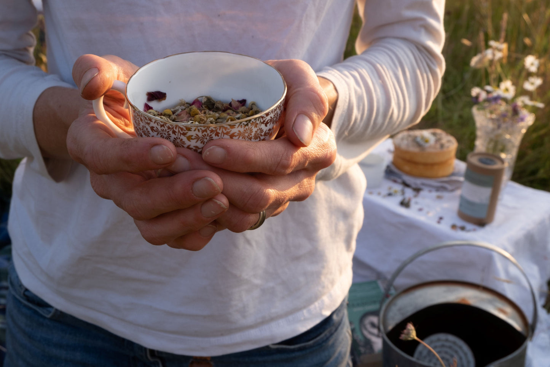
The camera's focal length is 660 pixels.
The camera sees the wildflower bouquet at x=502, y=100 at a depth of 109.2 cm.
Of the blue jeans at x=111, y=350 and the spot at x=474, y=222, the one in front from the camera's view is the blue jeans at x=111, y=350.
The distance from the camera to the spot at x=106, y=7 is 52.0 cm.
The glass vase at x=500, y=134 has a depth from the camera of 100.6 cm.
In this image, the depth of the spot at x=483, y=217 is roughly 93.0 cm.
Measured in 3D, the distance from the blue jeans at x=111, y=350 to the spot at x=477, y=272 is 53.5 cm.
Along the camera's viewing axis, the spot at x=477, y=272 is 91.4 cm out.
